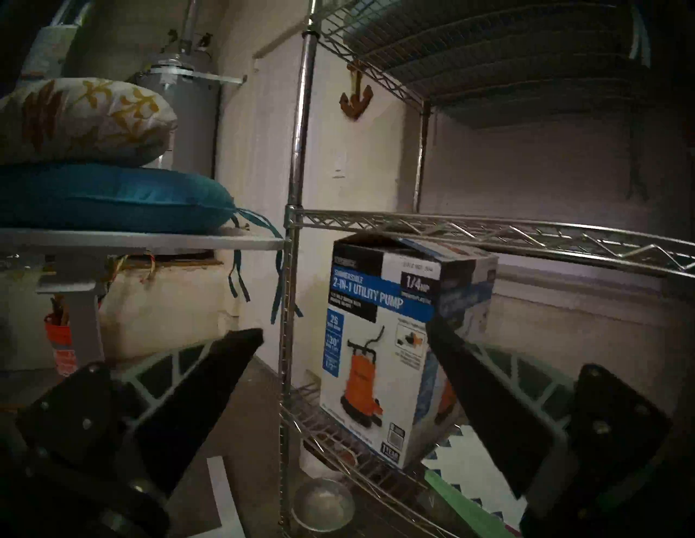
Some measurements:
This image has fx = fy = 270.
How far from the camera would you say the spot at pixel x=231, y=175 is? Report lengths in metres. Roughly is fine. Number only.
1.86

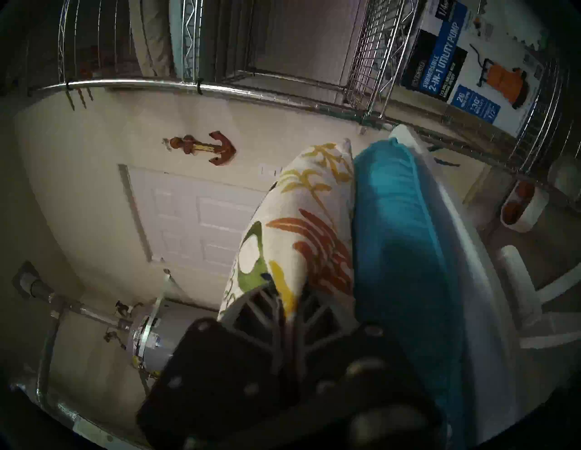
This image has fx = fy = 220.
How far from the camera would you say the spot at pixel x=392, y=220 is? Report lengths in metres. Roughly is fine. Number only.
0.18

